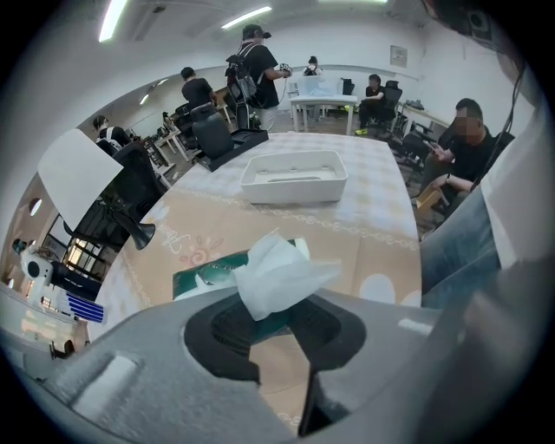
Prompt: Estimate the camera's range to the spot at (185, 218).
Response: 328 mm

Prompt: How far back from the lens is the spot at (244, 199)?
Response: 321 mm

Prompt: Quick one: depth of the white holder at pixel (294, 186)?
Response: 244 mm

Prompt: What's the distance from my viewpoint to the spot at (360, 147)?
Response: 387 mm

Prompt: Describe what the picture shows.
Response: A gripper is at a table with a patterned tablecloth, holding a white tissue over a green packet near an open white container, while several people sit or stand in the room behind.

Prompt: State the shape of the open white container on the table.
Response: Rectangular, with rounded corners

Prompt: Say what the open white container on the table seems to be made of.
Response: It seems to be made of plastic.

